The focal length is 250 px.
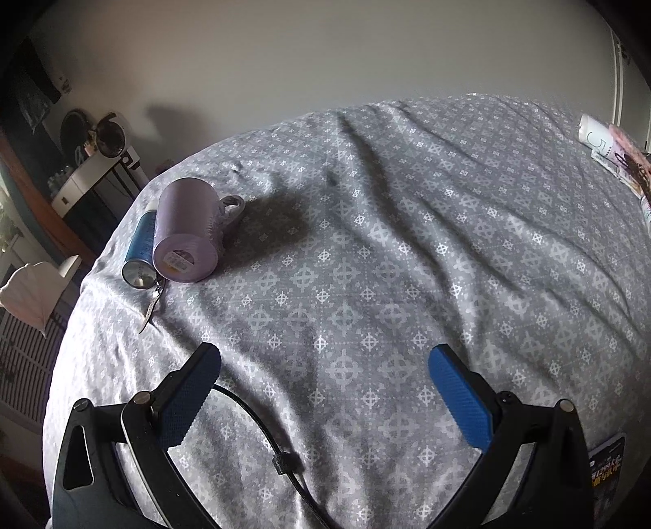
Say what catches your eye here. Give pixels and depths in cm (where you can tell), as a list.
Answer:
- white tube (594, 134)
- blue can (142, 248): 25.8 cm
- black cable (261, 422)
- purple mug (189, 228): 20.9 cm
- dark packet (606, 463)
- small key (151, 305): 23.4 cm

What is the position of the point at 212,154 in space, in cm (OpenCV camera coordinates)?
(-23.9, -25.1, 46.8)

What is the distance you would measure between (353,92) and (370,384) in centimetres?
108.6

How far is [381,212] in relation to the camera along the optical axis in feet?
0.741

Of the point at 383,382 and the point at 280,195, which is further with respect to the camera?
the point at 280,195

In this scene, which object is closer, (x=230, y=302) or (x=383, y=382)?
(x=383, y=382)

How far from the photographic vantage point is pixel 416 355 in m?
0.149

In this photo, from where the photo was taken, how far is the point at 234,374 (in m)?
0.172

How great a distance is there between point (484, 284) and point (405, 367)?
3.51 inches

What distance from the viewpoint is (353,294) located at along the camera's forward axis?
0.622ft

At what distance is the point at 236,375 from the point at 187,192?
0.642 feet

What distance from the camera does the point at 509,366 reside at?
12.2 centimetres

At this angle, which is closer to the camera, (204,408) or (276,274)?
(204,408)

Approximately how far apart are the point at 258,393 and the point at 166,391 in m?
0.103

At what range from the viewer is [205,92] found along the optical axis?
33.06 inches

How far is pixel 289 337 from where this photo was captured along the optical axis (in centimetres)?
18.1

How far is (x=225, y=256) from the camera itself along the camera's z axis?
260 millimetres

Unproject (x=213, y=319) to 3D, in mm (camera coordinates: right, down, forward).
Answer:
(-97, 45, 206)
